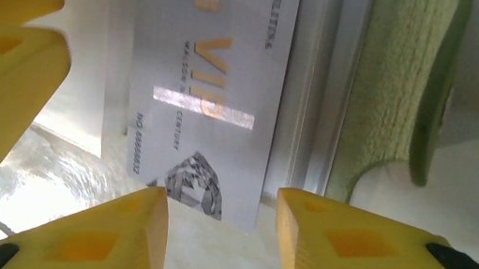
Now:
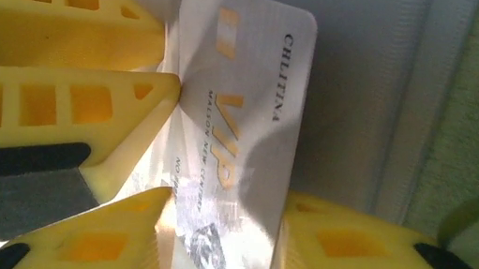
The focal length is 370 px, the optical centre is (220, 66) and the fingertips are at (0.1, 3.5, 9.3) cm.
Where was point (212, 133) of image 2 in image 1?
[190, 77]
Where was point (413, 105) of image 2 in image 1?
[341, 35]
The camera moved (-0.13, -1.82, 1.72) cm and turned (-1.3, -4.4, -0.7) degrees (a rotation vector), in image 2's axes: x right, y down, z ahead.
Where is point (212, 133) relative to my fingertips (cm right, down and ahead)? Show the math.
In image 1: (190, 77)
Lens distortion: small
With the camera's turn undone = (190, 77) rotated by (1.3, 4.4, 0.7) degrees = (218, 68)
Parallax in y = 68 - 133 = -65 px
Pixels from centre = 68 - 66 = 2 px
Depth = (focal length * move down - pixels from centre * move ahead) / parallax = (370 * (-1.82) - 2 * 1.72) / (-65) = (-673.4 - 3.44) / (-65) = -676.84 / (-65) = 10.4 cm
Right of the camera = (x - centre x) * depth / focal length = (212 - 220) * 10.4 / 370 = -0.2 cm
Down from the camera = (y - centre y) * depth / focal length = (133 - 66) * 10.4 / 370 = 1.9 cm
Offset = (right, down, depth) - fingertips = (-0.2, 1.9, 10.4) - (0.1, 3.5, 9.3) = (-0.3, -1.6, 1.1) cm
Would the fingertips close on that exact spot? no
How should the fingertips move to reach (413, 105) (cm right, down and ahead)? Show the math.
In image 1: (341, 35)
Lens distortion: small
With the camera's turn undone = (341, 35) rotated by (1.3, 4.4, 0.7) degrees = (374, 27)
Parallax in y = 27 - 105 = -78 px
Pixels from centre = 27 - 66 = -39 px
Depth = (focal length * move down - pixels from centre * move ahead) / parallax = (370 * (-1.82) - (-39) * 1.72) / (-78) = (-673.4 - (-67.08)) / (-78) = -606.32 / (-78) = 7.8 cm
Right of the camera = (x - centre x) * depth / focal length = (413 - 220) * 7.8 / 370 = 4.1 cm
Down from the camera = (y - centre y) * depth / focal length = (105 - 66) * 7.8 / 370 = 0.8 cm
Offset = (right, down, depth) - fingertips = (4.1, 0.8, 7.8) - (0.1, 3.5, 9.3) = (4.0, -2.7, -1.5) cm
Would the fingertips close on that exact spot? no
